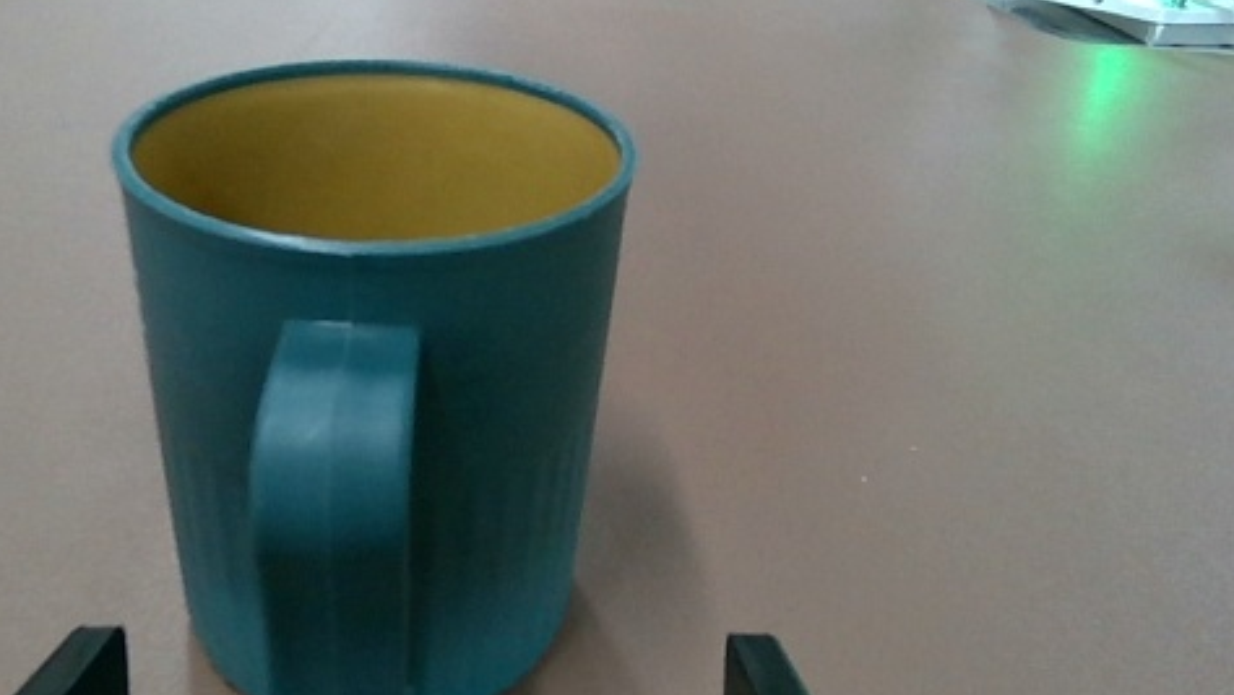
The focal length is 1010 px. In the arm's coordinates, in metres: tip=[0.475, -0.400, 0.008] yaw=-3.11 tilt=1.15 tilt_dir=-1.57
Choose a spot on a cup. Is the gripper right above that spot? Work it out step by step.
Cup: pixel (368, 391)
Spot straight below the gripper: (431, 650)
Gap right in the picture ~ -0.007 m
Gap up in the picture ~ -0.015 m (as if seen from straight overhead; perspective puts the point's pixel above the landing spot)
Picture right, in the arm's axes = (cos(yaw), sin(yaw)) = (cos(-3.11), sin(-3.11)) = (-1.000, -0.032)
Picture up, in the arm's axes = (-sin(yaw), cos(yaw)) = (0.032, -1.000)
Move = gap right * picture right + gap up * picture up = -0.007 * (-1.000, -0.032) + (-0.015) * (0.032, -1.000) = (0.007, 0.015) m
Goal = tip + move = (0.475, -0.400) + (0.007, 0.015) = (0.482, -0.385) m
Length of the move = sqrt(0.007**2 + 0.015**2) = 0.017 m
Lined up (within 0.02 m)? 0.017 < 0.02, so yes
